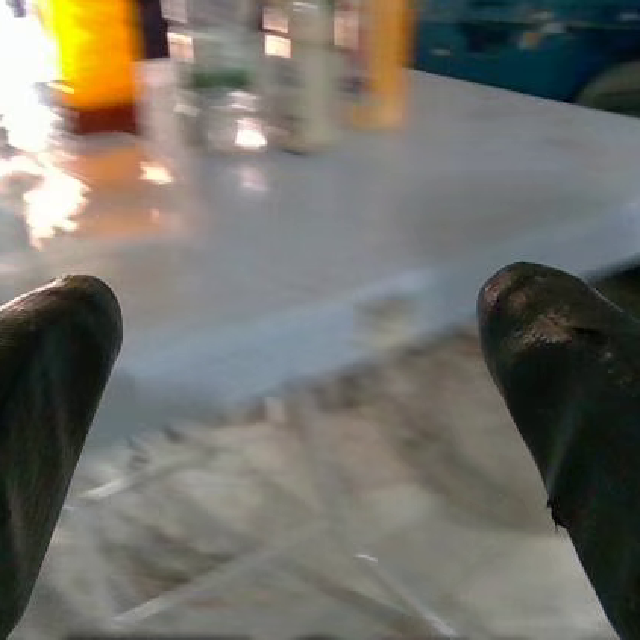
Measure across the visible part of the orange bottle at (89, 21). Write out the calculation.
Real size: about 5.9 cm
Edges: (46, 27), (135, 16)
Size in the image = sqrt((135 - 46)^2 + (27 - 16)^2) = 90 px
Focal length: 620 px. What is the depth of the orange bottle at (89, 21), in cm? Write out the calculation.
Distance from the camera = focal length * real size / size in the image = 620 * 5.9 / 90 = 40.6 cm
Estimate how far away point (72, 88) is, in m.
0.415
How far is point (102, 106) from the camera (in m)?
0.427
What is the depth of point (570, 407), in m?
0.075
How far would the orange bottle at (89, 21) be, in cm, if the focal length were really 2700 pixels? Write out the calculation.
Distance from the camera = focal length * real size / size in the image = 2700 * 5.9 / 90 = 177.0 cm
